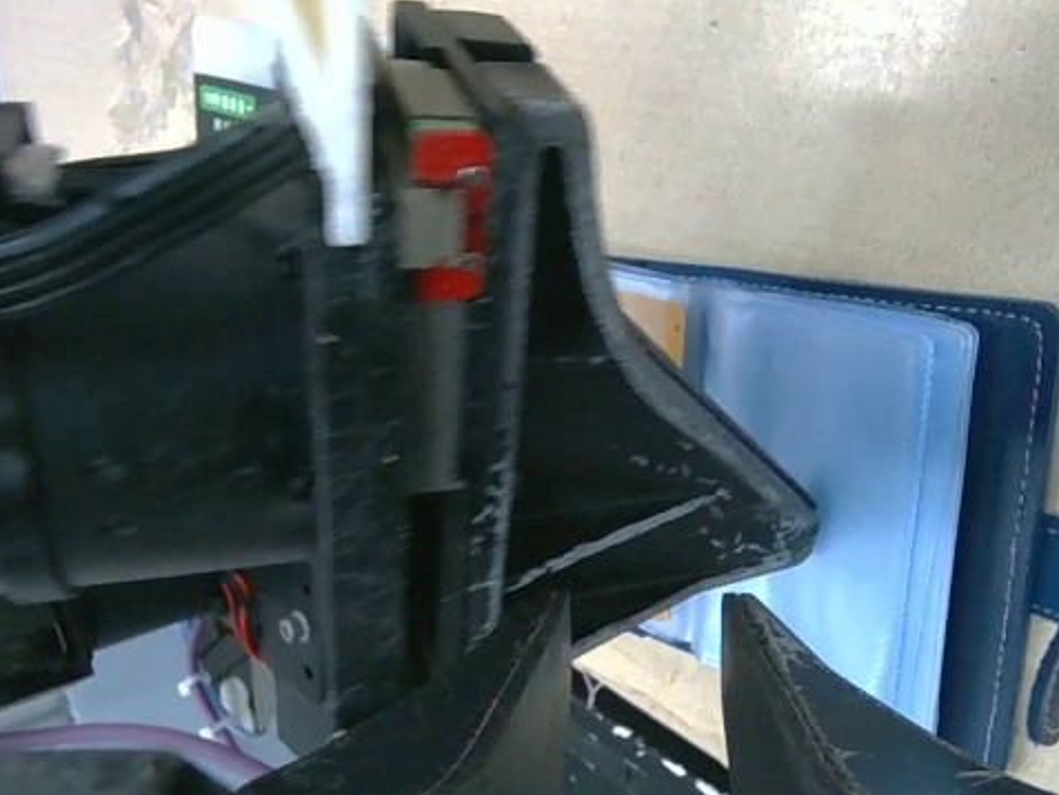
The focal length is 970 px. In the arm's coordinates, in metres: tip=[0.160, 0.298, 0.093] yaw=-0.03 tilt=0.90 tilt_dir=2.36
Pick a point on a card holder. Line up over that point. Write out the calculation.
Card holder: at (1031, 562)
Where the gripper would land: (874, 522)
Gap right in the image ≈ 0.028 m
Gap up in the image ≈ -0.005 m
Image right, in the arm's axes = (cos(yaw), sin(yaw)) = (cos(-0.03), sin(-0.03)) = (1.000, -0.030)
Image up, in the arm's axes = (-sin(yaw), cos(yaw)) = (0.030, 1.000)
Move = gap right × image right + gap up × image up = 0.028 × (1.000, -0.030) + (-0.005) × (0.030, 1.000) = (0.028, -0.006) m
Target = tip + move = (0.160, 0.298) + (0.028, -0.006) = (0.188, 0.292) m
Distance to move = √(0.028² + (-0.006)²) = 0.029 m
Lined up before moving (within 0.02 m)? 0.029 ≥ 0.02, so no
